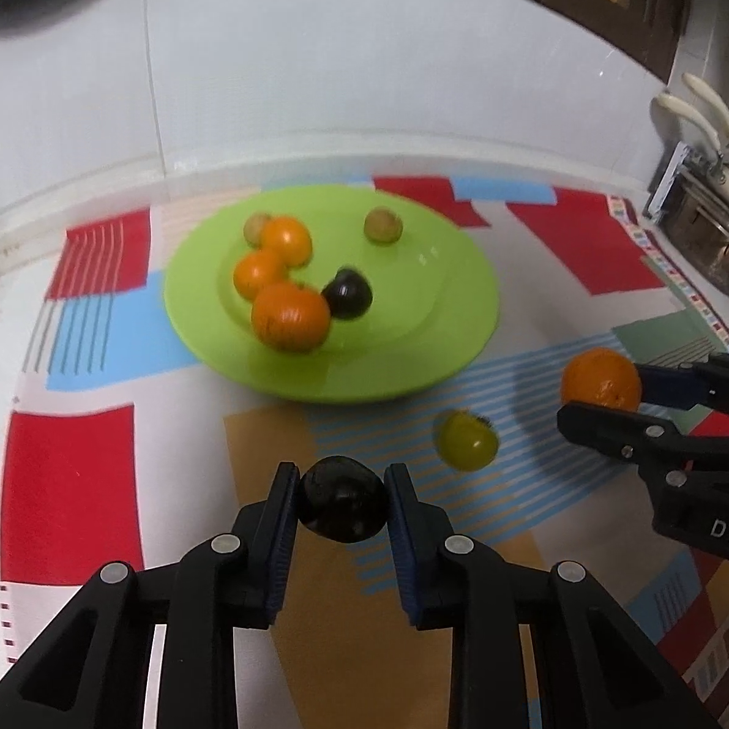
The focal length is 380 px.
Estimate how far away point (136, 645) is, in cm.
5.3
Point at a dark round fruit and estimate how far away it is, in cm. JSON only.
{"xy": [340, 500], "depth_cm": 9.9}
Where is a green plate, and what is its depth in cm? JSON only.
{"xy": [432, 315], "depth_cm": 22.3}
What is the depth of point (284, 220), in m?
0.23
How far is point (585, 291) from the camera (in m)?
0.27
